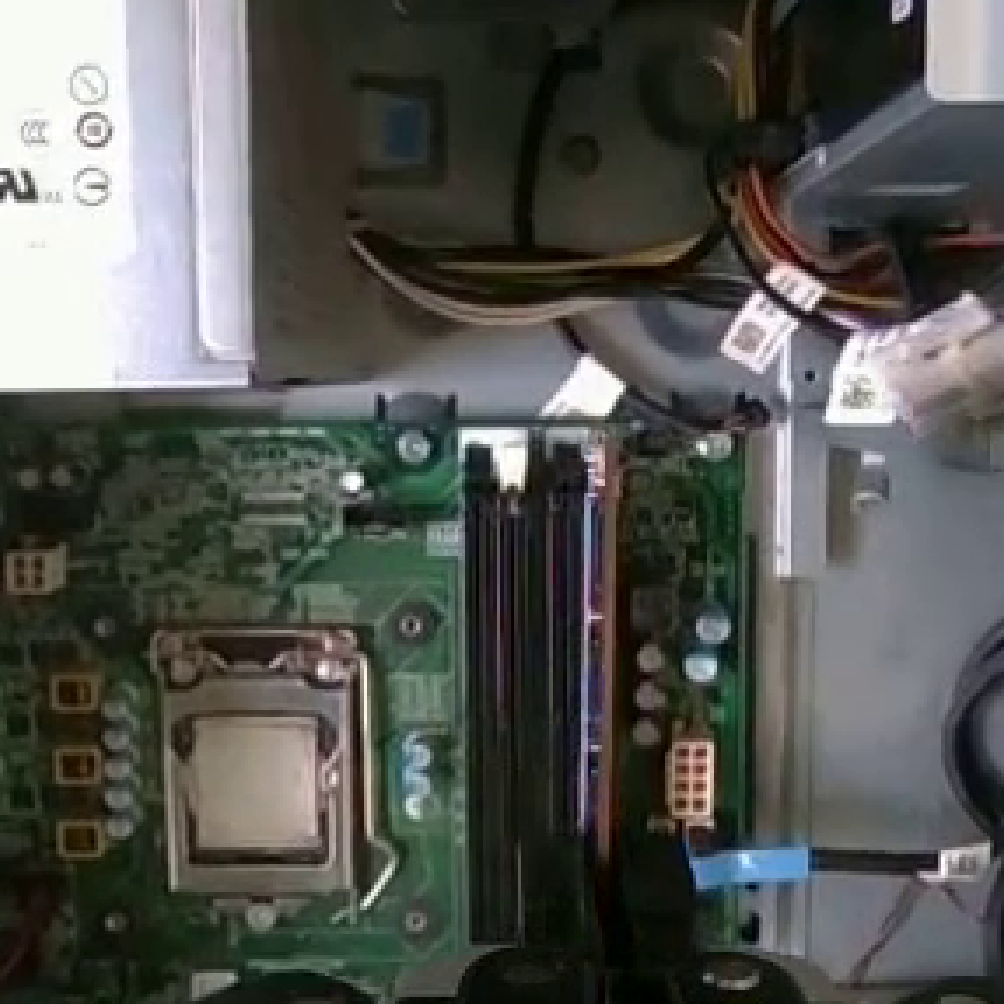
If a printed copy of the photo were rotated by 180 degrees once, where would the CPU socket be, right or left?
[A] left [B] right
[B]
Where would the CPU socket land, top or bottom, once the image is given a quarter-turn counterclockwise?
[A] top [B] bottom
[B]
